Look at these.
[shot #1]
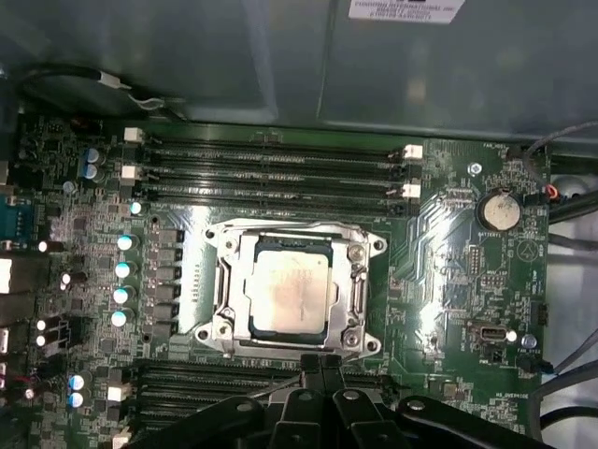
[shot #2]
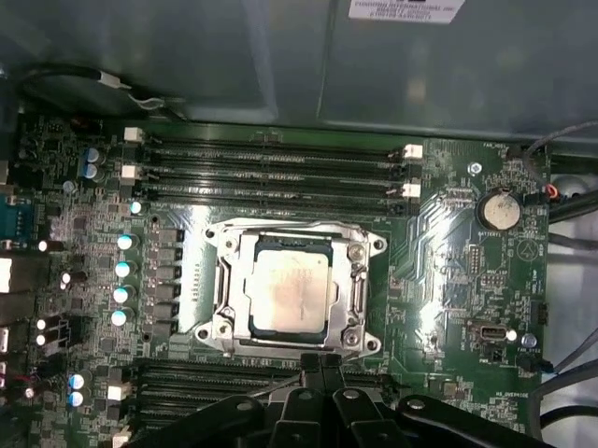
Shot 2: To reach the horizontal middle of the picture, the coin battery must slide left.
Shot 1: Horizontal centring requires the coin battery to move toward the left.
